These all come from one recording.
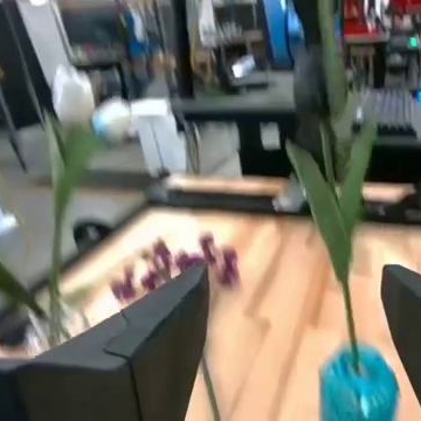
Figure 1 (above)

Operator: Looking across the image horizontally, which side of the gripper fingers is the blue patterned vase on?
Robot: Right.
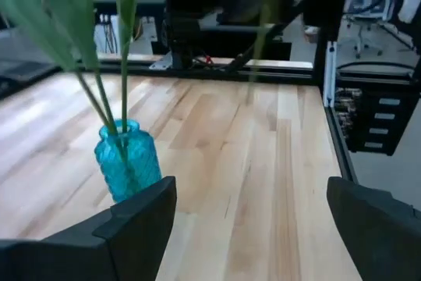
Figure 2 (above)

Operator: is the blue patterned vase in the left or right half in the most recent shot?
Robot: Left.
